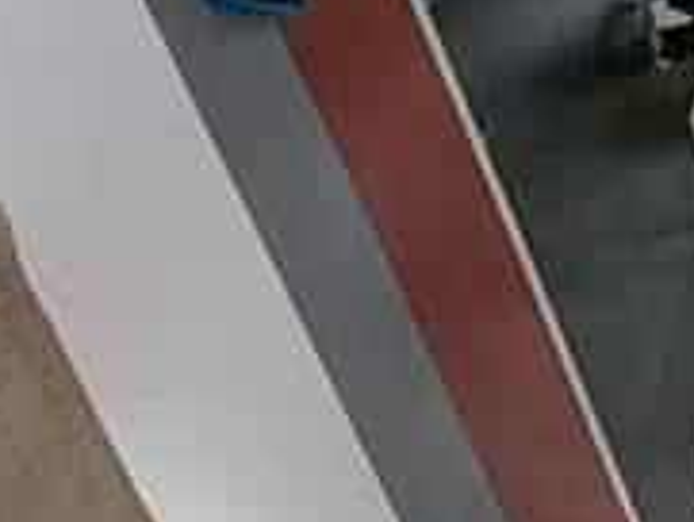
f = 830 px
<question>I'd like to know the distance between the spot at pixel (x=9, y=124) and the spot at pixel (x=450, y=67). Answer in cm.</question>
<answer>277cm</answer>
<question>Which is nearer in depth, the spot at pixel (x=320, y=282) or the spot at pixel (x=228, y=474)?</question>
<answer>The spot at pixel (x=228, y=474)</answer>
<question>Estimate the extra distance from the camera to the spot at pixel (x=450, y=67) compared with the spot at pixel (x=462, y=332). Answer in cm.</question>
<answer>42cm</answer>
